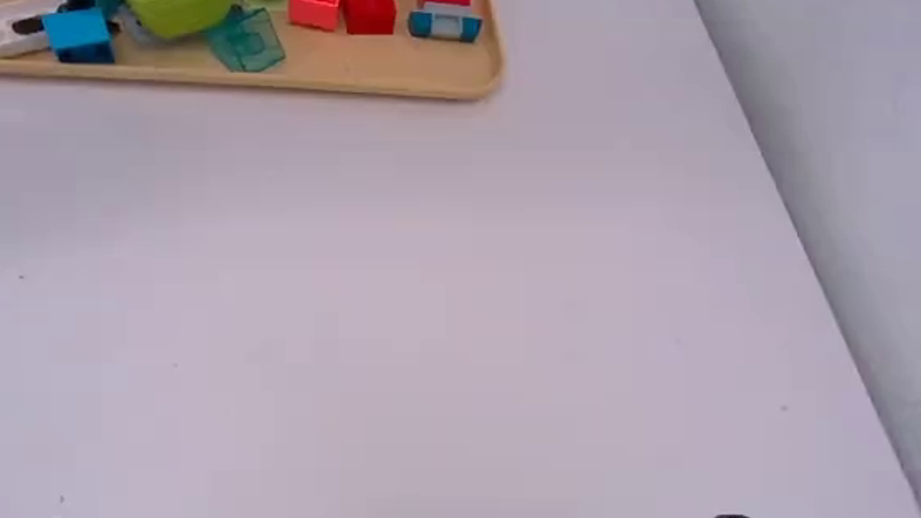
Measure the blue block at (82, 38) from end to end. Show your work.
Physical span: about 3.3 cm
Edge pixels: (50, 45), (110, 33)
Span in the image = sqrt((110 - 50)^2 + (45 - 33)^2) = 61 px
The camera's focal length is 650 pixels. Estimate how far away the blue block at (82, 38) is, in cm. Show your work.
Depth = focal length * physical span / span in the image = 650 * 3.3 / 61 = 35.2 cm
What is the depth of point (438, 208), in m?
0.386
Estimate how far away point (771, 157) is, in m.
0.475
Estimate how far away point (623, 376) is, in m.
0.357
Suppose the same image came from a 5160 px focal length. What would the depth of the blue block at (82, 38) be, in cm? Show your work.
Depth = focal length * physical span / span in the image = 5160 * 3.3 / 61 = 279.1 cm
